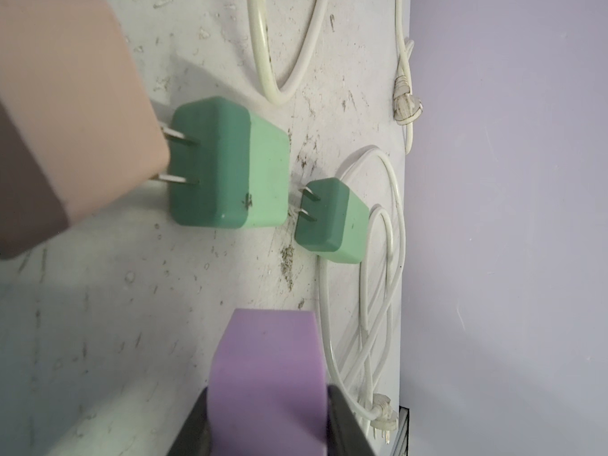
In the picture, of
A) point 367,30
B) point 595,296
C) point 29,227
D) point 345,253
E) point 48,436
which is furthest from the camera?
point 595,296

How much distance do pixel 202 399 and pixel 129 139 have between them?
68 mm

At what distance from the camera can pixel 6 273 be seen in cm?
6.6

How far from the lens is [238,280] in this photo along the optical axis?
0.476 feet

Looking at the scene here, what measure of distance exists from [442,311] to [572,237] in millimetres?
198

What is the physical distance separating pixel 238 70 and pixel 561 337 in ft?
1.852

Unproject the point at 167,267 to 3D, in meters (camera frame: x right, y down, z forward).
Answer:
(-0.052, 0.014, 0.108)

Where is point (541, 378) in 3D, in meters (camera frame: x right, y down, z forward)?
(0.349, 0.211, 0.491)

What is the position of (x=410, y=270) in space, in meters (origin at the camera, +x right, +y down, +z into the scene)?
(0.183, 0.071, 0.557)

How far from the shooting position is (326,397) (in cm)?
7.9

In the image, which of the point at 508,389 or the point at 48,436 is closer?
the point at 48,436

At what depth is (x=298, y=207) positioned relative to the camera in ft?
0.640

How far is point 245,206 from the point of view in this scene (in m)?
0.105

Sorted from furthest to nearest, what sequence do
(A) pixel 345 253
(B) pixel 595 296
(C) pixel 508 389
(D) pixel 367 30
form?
(C) pixel 508 389 → (B) pixel 595 296 → (D) pixel 367 30 → (A) pixel 345 253

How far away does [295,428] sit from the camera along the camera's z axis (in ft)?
0.255

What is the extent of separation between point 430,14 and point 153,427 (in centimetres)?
62.2

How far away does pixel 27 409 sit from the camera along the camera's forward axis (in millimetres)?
71

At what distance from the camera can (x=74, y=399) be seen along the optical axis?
8.1cm

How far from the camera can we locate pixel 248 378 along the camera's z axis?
0.257 ft

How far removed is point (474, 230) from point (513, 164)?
10.3 centimetres

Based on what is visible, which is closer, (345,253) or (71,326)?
(71,326)

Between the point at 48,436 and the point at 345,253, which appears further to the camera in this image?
the point at 345,253

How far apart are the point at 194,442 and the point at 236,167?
7.4cm
